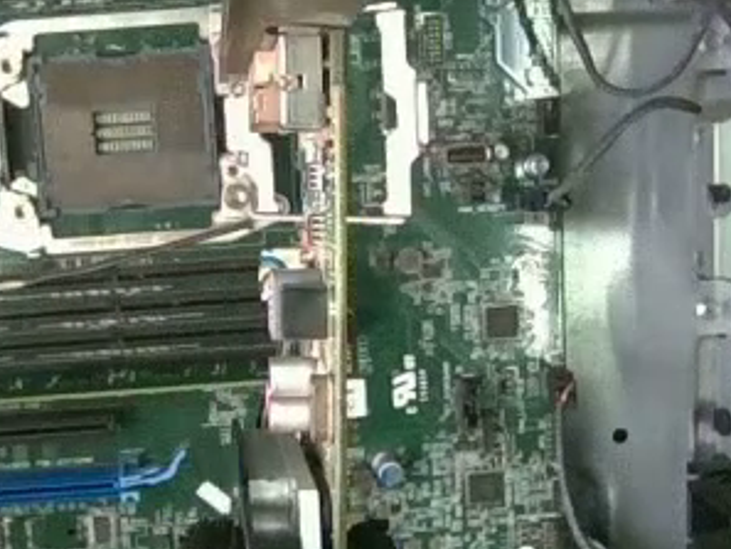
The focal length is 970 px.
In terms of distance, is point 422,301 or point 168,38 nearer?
point 168,38

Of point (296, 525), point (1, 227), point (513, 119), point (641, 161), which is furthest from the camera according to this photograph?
point (641, 161)

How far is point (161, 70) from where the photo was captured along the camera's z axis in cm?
30.5

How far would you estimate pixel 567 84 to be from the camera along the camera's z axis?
0.33 m

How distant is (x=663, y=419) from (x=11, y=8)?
26.9cm

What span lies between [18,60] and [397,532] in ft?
0.67

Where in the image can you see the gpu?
(318,402)

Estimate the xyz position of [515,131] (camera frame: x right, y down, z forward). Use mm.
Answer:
(48, -47, 328)

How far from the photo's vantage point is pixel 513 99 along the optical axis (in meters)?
0.33

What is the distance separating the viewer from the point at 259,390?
0.33 m

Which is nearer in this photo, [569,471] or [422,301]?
[422,301]

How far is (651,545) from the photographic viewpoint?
370 millimetres

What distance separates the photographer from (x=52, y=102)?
0.30m

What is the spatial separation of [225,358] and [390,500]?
0.08m

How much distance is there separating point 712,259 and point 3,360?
21.6 centimetres

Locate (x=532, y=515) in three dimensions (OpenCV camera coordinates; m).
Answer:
(0.057, 0.084, 0.350)

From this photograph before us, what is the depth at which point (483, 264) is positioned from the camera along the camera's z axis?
1.095ft

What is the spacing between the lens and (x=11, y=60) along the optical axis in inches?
11.59
